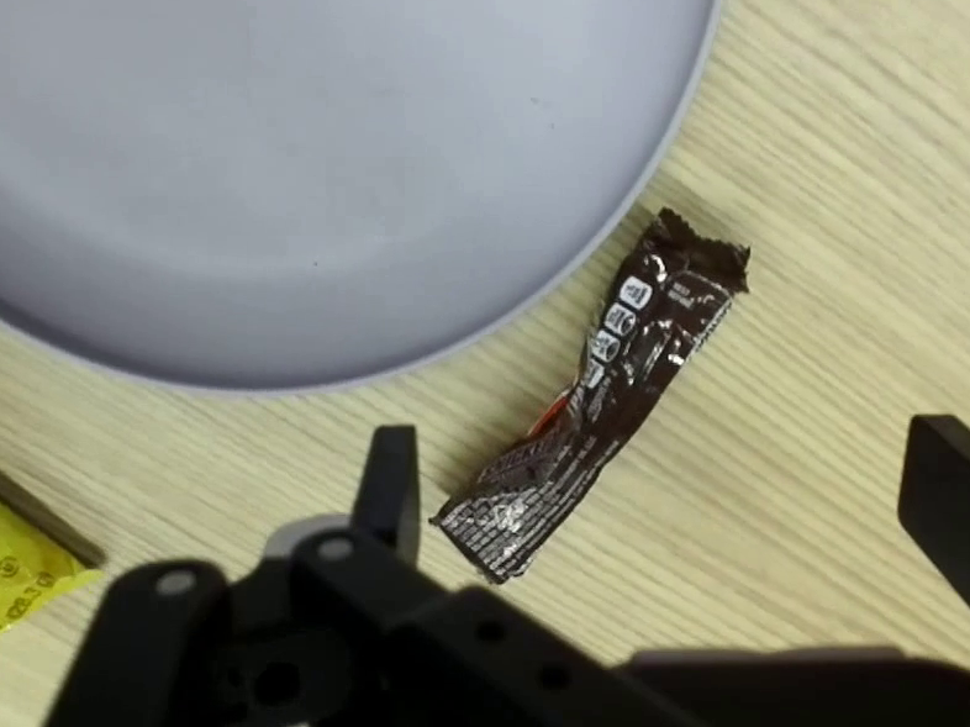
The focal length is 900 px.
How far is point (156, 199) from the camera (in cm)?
26.5
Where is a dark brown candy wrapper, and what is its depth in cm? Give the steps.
Location: (678, 282)
Endpoints: (468, 556), (710, 240)
Size in pixels = sqrt((710 - 468)^2 + (556 - 240)^2) = 398 px
Real size: about 11.9 cm
Depth = focal length * real size / size in pixels = 900 * 11.9 / 398 = 26.9 cm
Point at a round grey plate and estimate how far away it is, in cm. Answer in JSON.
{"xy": [251, 143], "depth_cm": 25.8}
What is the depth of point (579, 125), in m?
0.25
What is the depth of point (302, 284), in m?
0.27
